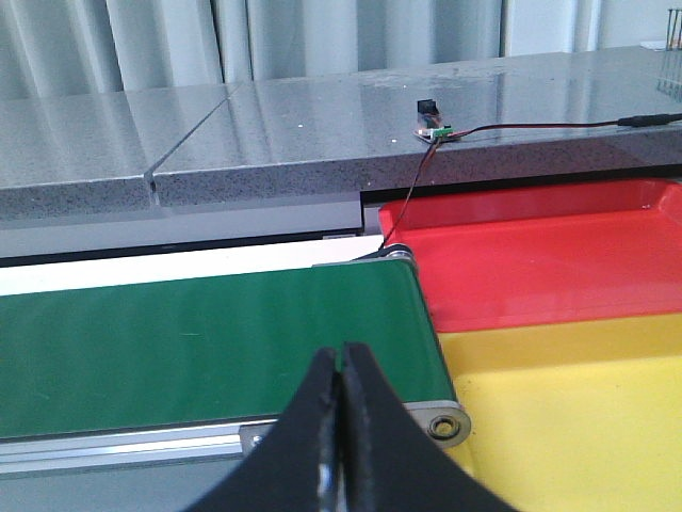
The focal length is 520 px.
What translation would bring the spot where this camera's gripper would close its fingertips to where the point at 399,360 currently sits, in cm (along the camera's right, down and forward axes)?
(3.2, 3.3, 17.8)

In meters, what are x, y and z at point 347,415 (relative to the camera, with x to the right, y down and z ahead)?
(0.002, 0.029, 0.089)

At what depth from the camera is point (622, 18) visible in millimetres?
1112

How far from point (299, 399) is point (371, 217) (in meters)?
0.523

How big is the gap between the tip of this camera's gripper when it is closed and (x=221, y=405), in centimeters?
18.0

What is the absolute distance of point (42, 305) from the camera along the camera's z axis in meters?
0.382

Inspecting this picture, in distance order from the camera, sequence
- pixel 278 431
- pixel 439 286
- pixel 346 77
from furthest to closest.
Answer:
pixel 346 77 > pixel 439 286 > pixel 278 431

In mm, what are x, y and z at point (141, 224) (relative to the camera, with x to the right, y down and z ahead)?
(-223, -22, 598)

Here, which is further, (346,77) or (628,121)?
(346,77)

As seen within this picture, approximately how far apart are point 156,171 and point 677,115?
56.0cm

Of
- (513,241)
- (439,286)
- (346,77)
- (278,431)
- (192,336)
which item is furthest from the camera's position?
(346,77)

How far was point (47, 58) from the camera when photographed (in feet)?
3.829

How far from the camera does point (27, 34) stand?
3.705ft

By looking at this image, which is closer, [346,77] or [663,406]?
[663,406]

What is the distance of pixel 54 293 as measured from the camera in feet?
1.295

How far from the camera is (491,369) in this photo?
37.5 cm

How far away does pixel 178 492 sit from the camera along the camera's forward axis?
0.961ft

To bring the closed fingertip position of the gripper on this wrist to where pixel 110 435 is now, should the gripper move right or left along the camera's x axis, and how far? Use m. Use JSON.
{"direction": "left", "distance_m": 0.118}

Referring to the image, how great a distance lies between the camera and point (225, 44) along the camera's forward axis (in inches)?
44.65

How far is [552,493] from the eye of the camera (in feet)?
0.942

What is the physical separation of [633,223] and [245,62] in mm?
862

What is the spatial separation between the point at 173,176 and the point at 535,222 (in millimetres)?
401

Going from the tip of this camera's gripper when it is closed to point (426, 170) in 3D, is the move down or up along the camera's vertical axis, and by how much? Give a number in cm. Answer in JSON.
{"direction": "up", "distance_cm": 11.0}

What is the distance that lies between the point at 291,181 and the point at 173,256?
0.166m

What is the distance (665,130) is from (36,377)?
0.596 metres

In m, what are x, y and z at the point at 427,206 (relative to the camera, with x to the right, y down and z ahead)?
(0.101, -0.042, 0.588)

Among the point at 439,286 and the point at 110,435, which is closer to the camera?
the point at 110,435
